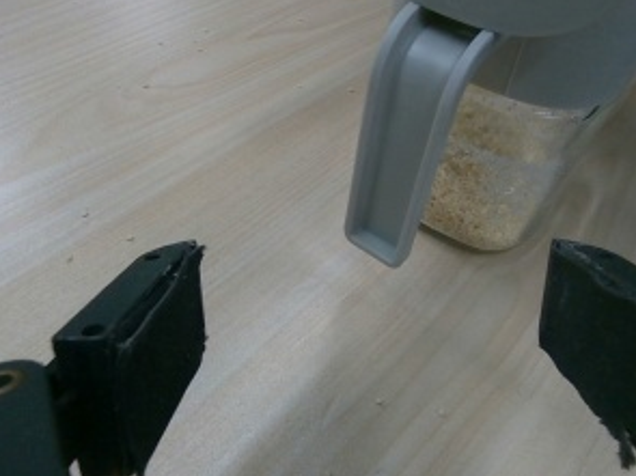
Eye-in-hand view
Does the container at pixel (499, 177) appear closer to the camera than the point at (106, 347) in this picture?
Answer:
nope
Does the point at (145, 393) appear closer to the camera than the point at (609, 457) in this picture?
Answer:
yep
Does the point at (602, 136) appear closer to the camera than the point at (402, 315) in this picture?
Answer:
nope
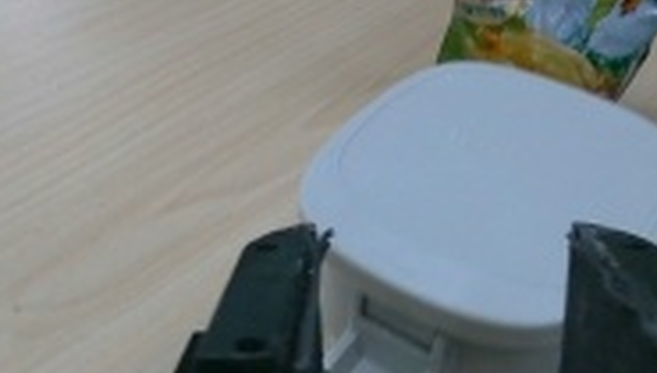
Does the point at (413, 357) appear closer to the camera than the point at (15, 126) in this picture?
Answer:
yep
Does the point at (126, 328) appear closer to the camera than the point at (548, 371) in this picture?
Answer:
nope
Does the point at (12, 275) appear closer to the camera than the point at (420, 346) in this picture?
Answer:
nope
